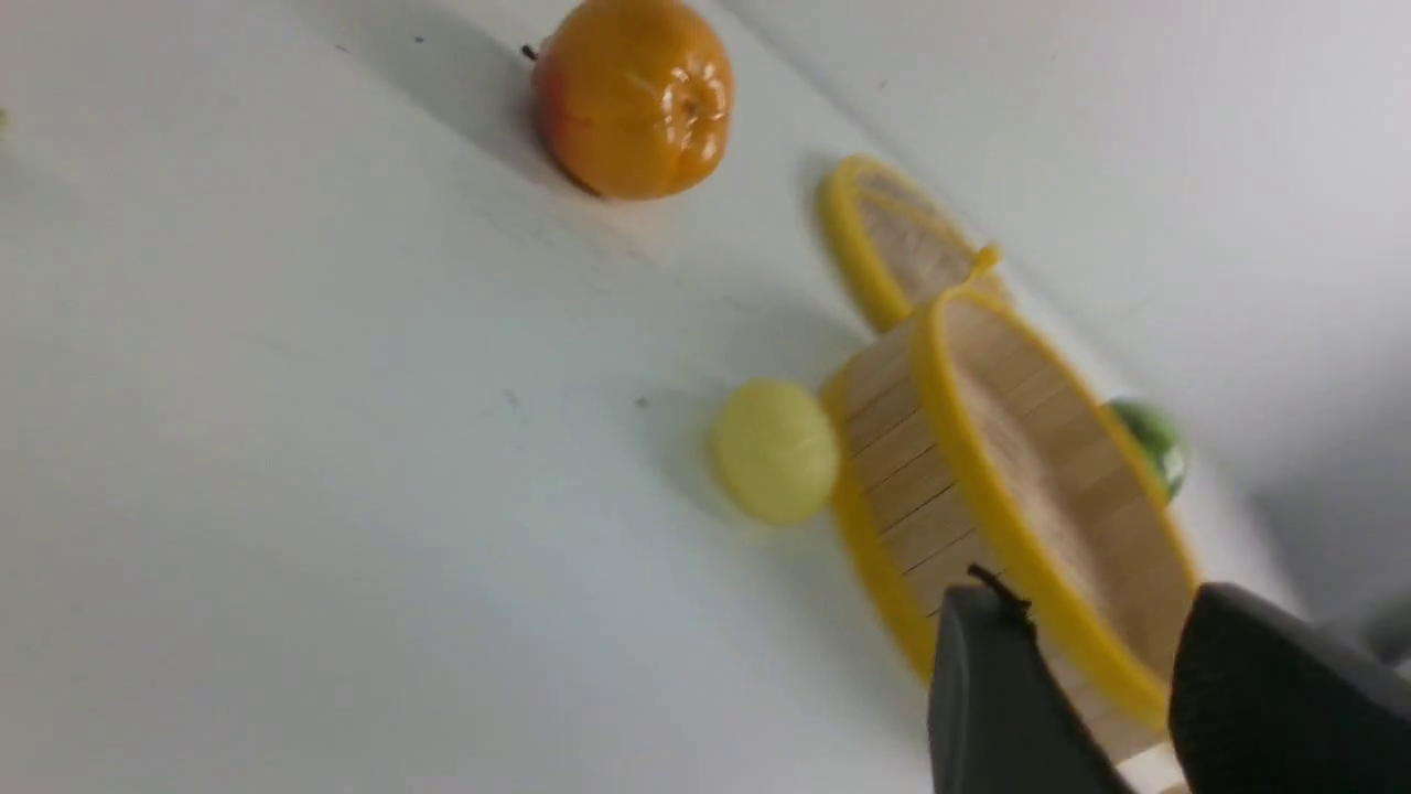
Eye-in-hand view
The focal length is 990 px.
Q1. The basket at (997, 478) doesn't move. Which way, right or left, does the yellow bun at (776, 450) need to travel in the image to reach it?
A1. right

Q2. Is the yellow bun at (776, 450) narrow enough for gripper fingers that max out at 0.073 m? Return a boolean.
A2. true

